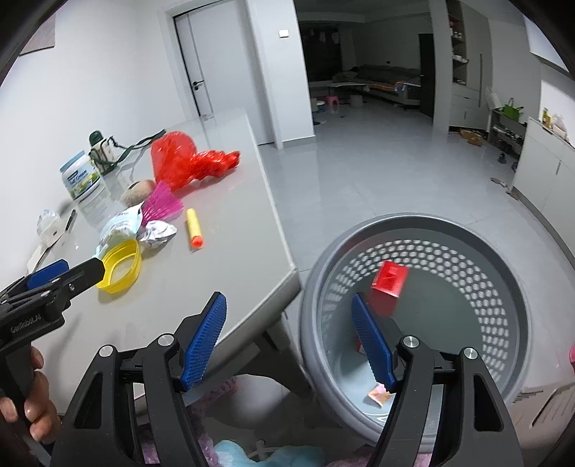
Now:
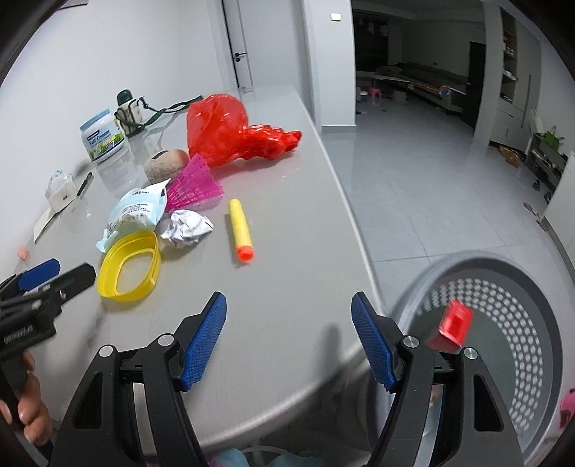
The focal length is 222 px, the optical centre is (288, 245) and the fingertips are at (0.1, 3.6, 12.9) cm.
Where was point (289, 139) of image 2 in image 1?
[230, 159]
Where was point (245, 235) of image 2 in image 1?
[197, 230]
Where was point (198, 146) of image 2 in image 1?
[162, 174]
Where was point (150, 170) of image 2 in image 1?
[128, 198]
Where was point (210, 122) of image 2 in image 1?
[167, 155]
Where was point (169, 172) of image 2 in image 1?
[142, 197]
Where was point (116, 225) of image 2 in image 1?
[106, 239]
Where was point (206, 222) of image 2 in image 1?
[171, 227]
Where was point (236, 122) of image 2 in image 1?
[187, 152]
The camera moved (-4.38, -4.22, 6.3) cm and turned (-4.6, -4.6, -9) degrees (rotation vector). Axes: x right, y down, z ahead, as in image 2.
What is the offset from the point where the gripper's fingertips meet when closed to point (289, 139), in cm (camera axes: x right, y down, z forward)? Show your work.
In image 1: (230, 159)
Lens distortion: too large to triangulate
Depth by eye ≈ 25.6 cm
Right of the camera ≈ 0.1 cm
Down from the camera ≈ -13.3 cm
From the fingertips = (right, down, depth) − fingertips = (0.1, -13.3, 25.6) − (0.1, 3.6, 12.9) = (0.0, -16.9, 12.7) cm
If I closed now, would that point be between the fingertips? no
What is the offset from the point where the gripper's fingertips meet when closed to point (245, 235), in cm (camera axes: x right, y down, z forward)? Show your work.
In image 1: (197, 230)
Lens distortion: too large to triangulate
Depth by eye ≈ 17.1 cm
Right of the camera = (x − centre x) × depth ÷ focal length = (245 − 288) × 17.1 ÷ 222 = -3.3 cm
Down from the camera = (y − centre y) × depth ÷ focal length = (235 − 245) × 17.1 ÷ 222 = -0.8 cm
From the fingertips = (right, down, depth) − fingertips = (-3.3, -0.8, 17.1) − (0.1, 3.6, 12.9) = (-3.4, -4.4, 4.2) cm
If I closed now, would that point be between the fingertips? no
